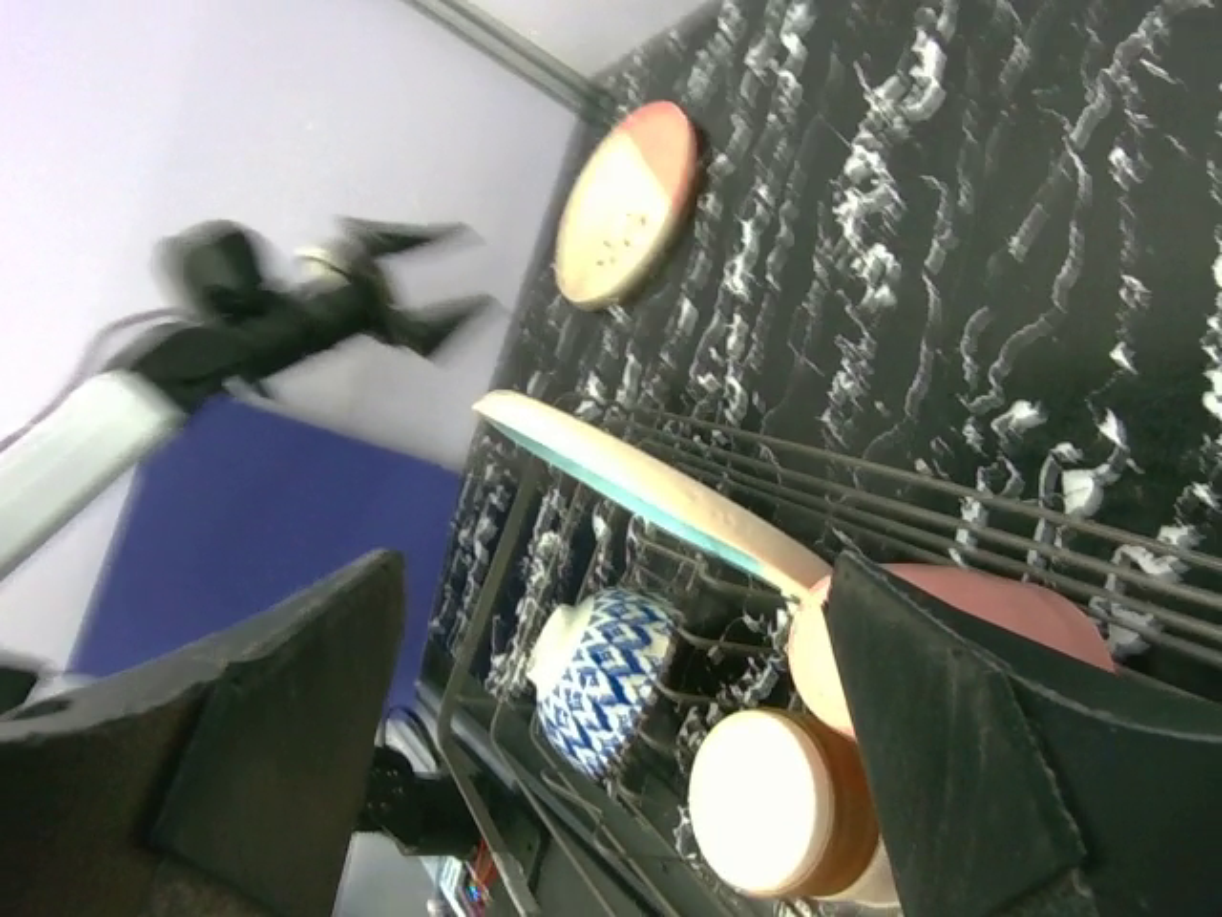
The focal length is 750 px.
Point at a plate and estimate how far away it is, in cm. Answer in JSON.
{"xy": [631, 195], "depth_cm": 72.7}
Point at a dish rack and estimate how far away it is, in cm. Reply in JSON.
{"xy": [569, 545], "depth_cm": 64.6}
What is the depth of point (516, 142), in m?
0.902
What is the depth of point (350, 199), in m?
0.810
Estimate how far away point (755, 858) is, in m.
0.277
